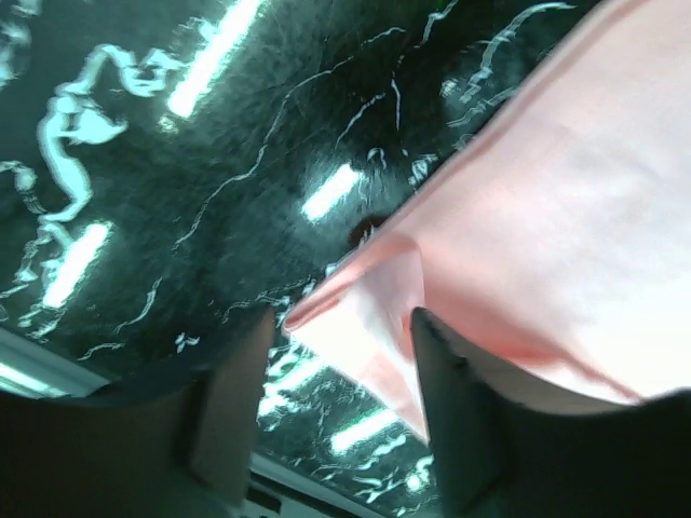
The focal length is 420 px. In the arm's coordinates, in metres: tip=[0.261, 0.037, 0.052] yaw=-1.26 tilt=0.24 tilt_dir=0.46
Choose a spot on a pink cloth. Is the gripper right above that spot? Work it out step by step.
Pink cloth: at (545, 242)
Where the gripper would land: (346, 245)
Error right in the image ≈ 0.085 m
Error up in the image ≈ 0.006 m
Image right, in the arm's axes = (cos(yaw), sin(yaw)) = (cos(-1.26), sin(-1.26)) = (0.306, -0.952)
Image up, in the arm's axes = (-sin(yaw), cos(yaw)) = (0.952, 0.306)
Move = error right * image right + error up * image up = 0.085 * (0.306, -0.952) + 0.006 * (0.952, 0.306) = (0.032, -0.079) m
Goal = tip + move = (0.261, 0.037) + (0.032, -0.079) = (0.293, -0.042) m
Length of the move = sqrt(0.032^2 + (-0.079)^2) = 0.085 m
Lined up (within 0.02 m)? 0.085 >= 0.02, so no
